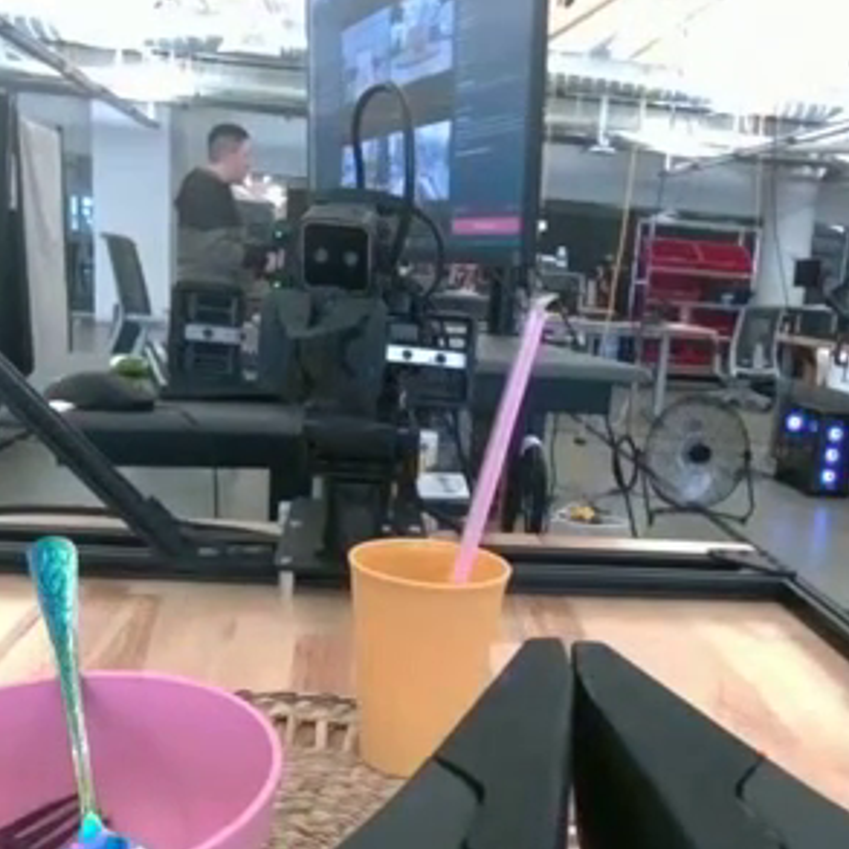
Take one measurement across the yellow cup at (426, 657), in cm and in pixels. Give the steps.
Real size: about 6.7 cm
Endpoints: (354, 657), (488, 657)
Size in the image = 488 - 354 = 134 px
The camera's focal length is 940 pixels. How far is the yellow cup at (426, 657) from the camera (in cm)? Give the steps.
Depth = focal length * real size / size in the image = 940 * 6.7 / 134 = 47.0 cm
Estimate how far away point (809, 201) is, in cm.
560.3
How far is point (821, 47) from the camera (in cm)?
532.2
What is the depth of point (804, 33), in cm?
529.9
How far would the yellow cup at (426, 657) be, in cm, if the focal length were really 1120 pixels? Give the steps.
Depth = focal length * real size / size in the image = 1120 * 6.7 / 134 = 56.0 cm
